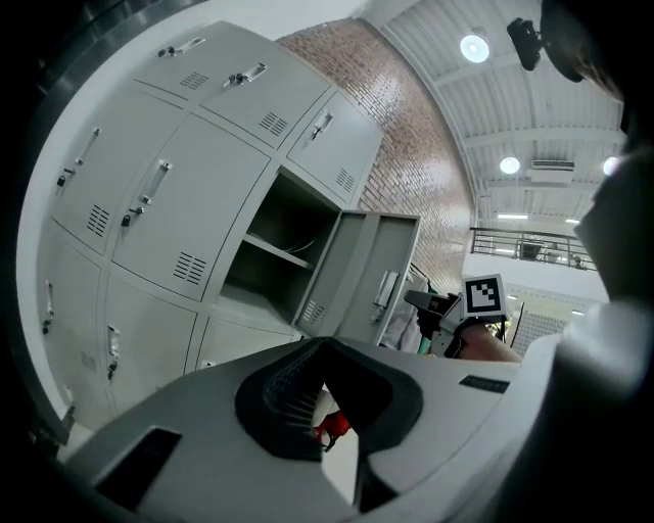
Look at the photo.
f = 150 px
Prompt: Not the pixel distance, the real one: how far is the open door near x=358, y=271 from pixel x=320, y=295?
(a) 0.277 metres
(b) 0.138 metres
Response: (b) 0.138 metres

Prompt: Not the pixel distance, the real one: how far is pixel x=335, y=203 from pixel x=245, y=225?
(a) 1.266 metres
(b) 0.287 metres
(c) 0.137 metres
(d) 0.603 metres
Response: (b) 0.287 metres

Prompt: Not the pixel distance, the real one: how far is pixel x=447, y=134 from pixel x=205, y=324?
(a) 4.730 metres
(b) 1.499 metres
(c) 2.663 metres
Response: (a) 4.730 metres

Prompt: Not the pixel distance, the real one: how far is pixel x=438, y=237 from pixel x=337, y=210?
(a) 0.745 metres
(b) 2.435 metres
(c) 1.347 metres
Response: (b) 2.435 metres

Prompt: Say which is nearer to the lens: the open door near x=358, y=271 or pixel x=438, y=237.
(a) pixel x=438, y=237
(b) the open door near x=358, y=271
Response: (b) the open door near x=358, y=271

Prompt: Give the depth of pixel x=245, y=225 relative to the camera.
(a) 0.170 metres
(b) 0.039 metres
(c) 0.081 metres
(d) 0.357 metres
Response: (d) 0.357 metres

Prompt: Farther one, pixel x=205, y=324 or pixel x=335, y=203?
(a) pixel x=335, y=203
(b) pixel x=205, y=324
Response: (a) pixel x=335, y=203

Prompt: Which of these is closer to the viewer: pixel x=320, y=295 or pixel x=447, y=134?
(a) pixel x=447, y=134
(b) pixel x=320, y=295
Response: (b) pixel x=320, y=295

